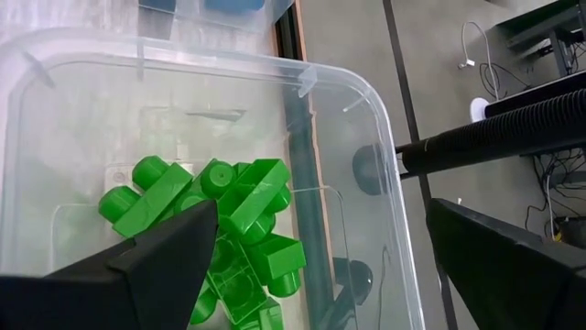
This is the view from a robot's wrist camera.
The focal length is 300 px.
1. How far are the tips of the gripper jaws from the green bin at (385, 137) (centimeters)? No need to be exact. Reply in plain English.
approx 9 cm
2. Do you know how far the fingertips are from the green blocks at (230, 230) (centimeters)? No need to be exact. Reply in plain English.
The fingertips are 11 cm from the green blocks at (230, 230).
